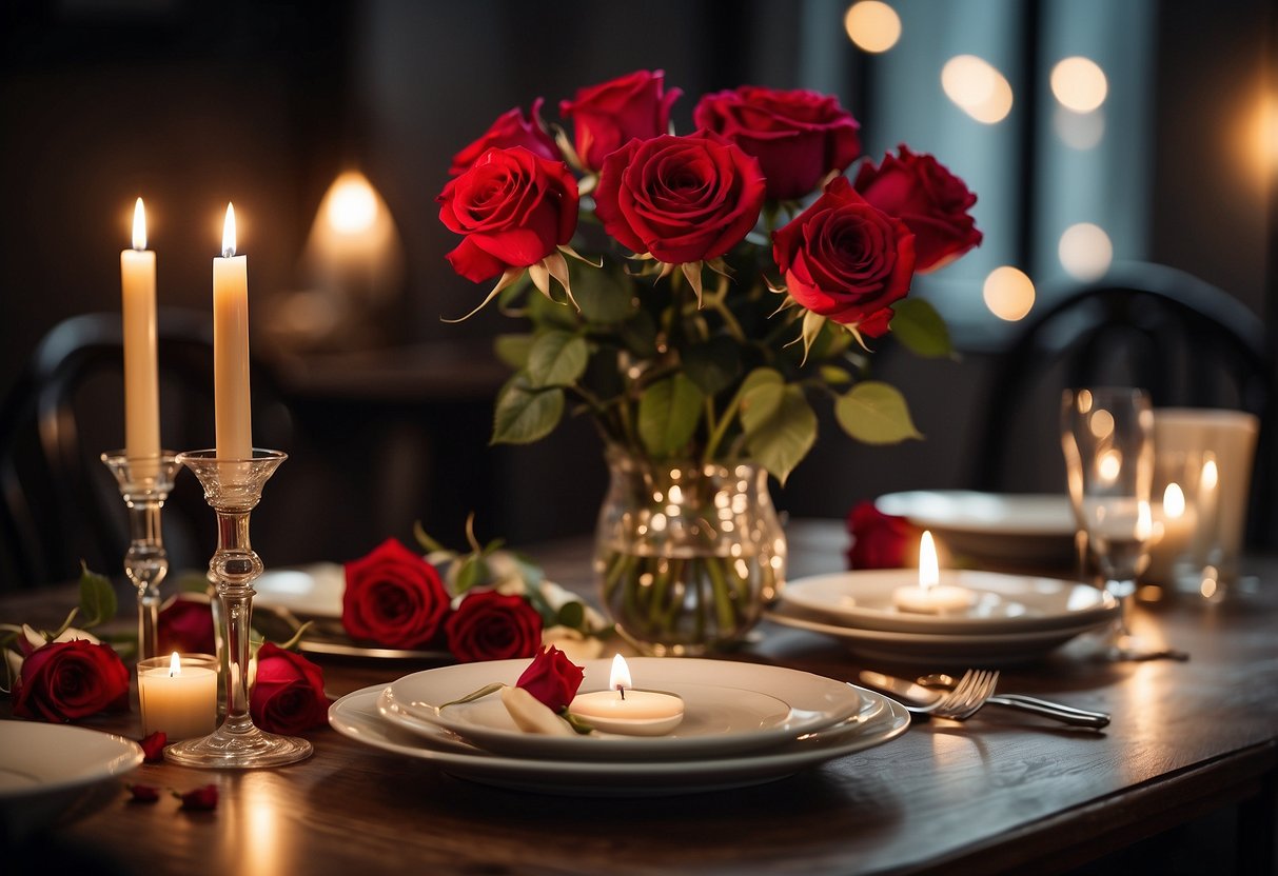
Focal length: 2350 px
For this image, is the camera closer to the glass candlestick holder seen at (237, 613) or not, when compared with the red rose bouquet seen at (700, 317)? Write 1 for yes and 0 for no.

1

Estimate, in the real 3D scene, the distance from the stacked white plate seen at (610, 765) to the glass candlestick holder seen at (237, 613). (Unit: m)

0.22 m

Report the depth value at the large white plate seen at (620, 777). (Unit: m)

1.07 m

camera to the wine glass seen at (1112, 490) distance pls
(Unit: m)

1.51 m

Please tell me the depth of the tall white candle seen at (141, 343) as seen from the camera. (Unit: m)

1.29 m

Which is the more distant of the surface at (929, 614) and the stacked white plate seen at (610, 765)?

The surface at (929, 614)

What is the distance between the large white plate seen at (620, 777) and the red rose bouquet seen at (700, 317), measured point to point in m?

0.42 m

